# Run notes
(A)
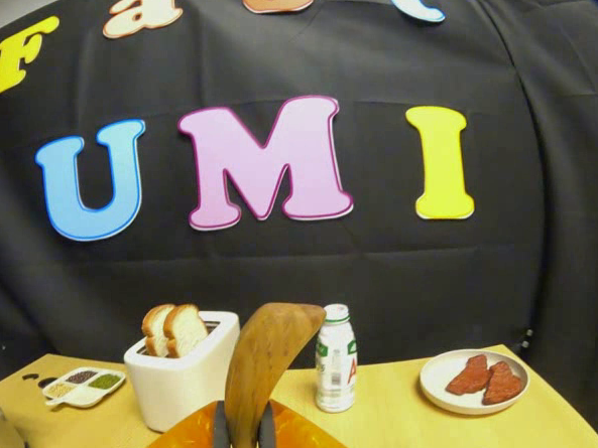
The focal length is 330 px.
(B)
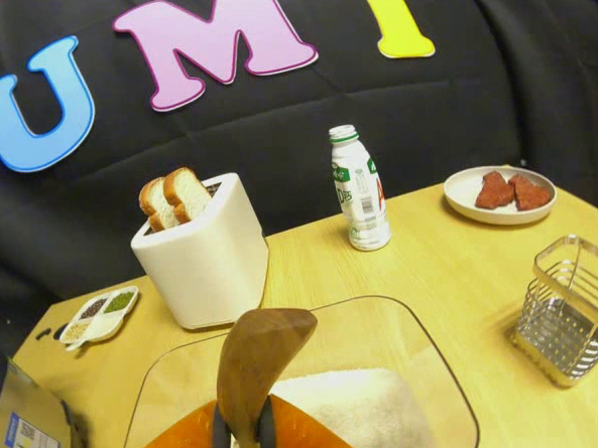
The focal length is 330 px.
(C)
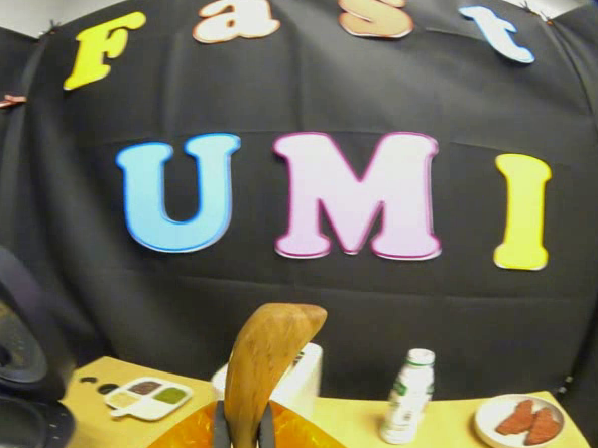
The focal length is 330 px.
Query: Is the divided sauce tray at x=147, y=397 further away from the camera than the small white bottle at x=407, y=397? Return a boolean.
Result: true
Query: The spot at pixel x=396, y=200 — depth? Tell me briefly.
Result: Depth: 697 mm.
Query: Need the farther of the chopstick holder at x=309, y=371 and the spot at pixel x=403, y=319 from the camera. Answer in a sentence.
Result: The spot at pixel x=403, y=319, it's more distant.
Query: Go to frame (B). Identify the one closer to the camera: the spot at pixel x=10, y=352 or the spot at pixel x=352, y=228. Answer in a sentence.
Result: That's the spot at pixel x=352, y=228.
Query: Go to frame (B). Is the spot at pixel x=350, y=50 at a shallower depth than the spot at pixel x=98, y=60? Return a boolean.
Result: false
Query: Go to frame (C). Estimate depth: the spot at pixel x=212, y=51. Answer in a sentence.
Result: Its depth is about 755 mm.
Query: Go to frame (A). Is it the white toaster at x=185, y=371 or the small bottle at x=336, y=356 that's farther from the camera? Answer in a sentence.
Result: The farther one is the small bottle.
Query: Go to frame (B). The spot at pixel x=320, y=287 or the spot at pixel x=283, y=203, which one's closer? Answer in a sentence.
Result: The closer one is the spot at pixel x=320, y=287.
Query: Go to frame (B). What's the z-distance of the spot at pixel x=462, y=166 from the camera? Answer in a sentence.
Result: That's 776 mm.
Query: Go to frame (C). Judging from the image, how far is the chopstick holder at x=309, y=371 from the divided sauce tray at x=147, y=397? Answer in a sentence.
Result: That's roughly 335 mm.
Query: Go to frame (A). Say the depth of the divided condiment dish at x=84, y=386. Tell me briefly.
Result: 448 mm from the camera.
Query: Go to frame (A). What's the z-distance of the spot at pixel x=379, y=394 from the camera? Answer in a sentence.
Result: It's roughly 492 mm from the lens.
